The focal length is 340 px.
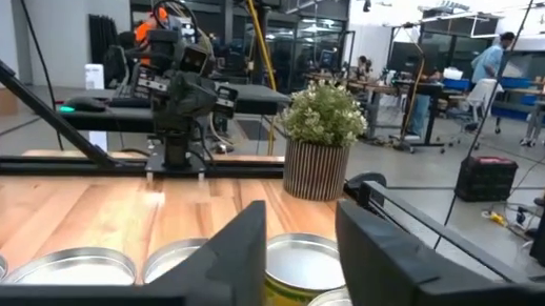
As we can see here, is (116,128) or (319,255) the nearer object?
(319,255)

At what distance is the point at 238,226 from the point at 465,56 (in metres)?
6.22

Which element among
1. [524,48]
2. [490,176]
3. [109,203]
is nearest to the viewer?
[109,203]

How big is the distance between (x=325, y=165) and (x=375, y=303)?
595mm

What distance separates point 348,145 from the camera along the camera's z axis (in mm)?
675

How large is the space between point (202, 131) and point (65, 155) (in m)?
0.34

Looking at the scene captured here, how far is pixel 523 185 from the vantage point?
11.814 feet

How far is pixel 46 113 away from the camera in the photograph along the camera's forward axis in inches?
25.80

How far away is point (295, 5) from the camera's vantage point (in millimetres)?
5283

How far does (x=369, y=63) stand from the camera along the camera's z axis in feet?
17.24

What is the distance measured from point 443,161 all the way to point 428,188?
4.214ft

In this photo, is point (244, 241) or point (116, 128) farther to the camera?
point (116, 128)

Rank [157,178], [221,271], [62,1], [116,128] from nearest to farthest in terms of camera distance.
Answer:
[221,271] < [157,178] < [116,128] < [62,1]

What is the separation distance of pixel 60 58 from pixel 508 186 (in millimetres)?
5794

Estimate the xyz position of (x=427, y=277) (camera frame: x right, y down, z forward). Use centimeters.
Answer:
(2.8, 2.2, 6.0)

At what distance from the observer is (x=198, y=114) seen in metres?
0.55

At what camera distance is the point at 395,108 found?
17.553ft

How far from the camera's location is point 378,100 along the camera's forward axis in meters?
5.20

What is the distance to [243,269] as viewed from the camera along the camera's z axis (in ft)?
0.21

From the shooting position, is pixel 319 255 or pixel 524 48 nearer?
pixel 319 255

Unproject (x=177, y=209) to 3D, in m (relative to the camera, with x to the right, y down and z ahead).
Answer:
(-0.167, 0.100, 0.597)

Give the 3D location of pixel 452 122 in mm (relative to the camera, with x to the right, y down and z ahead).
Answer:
(2996, -505, 5607)

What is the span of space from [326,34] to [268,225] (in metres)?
5.21
